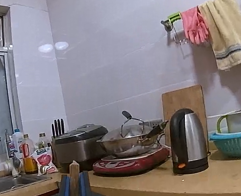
Distance of point [8, 87] from the lens?
Roughly 150.3 centimetres from the viewpoint.
Distance of point [81, 129] from the lens?
Roughly 111.3 centimetres from the viewpoint.
Distance of point [56, 88] from the lens?
Roughly 174.5 centimetres from the viewpoint.
Distance of point [21, 129] from the lens?
Roughly 139.0 centimetres from the viewpoint.
Distance of point [162, 60] from the lens?
Roughly 118.0 centimetres from the viewpoint.
Distance of point [142, 131] from the lens?
Roughly 87.9 centimetres from the viewpoint.
